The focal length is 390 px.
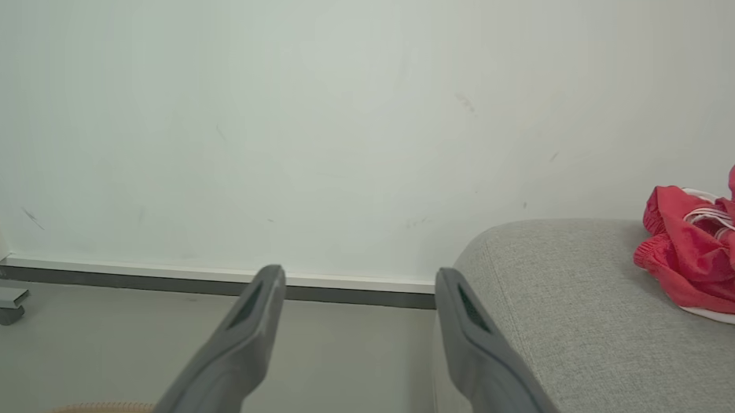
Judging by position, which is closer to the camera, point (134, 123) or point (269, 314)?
point (269, 314)

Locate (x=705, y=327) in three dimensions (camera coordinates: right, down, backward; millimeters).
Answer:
(251, 88, -267)

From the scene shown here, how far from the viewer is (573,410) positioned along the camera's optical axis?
0.235 metres

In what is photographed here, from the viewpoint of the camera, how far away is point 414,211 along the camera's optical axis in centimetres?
74.1

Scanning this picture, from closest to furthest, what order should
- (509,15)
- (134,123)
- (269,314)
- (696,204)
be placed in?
(269,314) → (696,204) → (509,15) → (134,123)

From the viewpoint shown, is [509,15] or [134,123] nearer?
[509,15]

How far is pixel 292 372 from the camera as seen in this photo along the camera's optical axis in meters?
0.669

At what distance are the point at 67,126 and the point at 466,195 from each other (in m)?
0.771

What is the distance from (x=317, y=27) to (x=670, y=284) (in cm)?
57.7

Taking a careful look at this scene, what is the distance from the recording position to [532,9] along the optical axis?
0.593 meters

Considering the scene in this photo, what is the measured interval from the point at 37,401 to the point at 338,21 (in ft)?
2.668

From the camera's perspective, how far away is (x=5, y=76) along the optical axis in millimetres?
704

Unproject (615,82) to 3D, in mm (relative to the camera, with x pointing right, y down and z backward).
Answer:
(389, -195, -618)

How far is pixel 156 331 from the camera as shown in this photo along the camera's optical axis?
757 mm

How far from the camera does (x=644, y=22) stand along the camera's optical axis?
1.912 ft

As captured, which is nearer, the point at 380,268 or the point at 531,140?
the point at 531,140

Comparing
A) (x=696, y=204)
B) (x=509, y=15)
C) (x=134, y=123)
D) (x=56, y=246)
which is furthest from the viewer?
(x=56, y=246)

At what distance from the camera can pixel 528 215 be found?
72.2 cm

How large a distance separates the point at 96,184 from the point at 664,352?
0.944 meters

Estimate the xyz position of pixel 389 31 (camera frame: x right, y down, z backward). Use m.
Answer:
(0.033, -0.268, -0.623)

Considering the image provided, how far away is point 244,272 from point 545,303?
66.3 centimetres

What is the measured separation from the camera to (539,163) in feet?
2.239

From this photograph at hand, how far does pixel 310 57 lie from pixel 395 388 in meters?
0.579
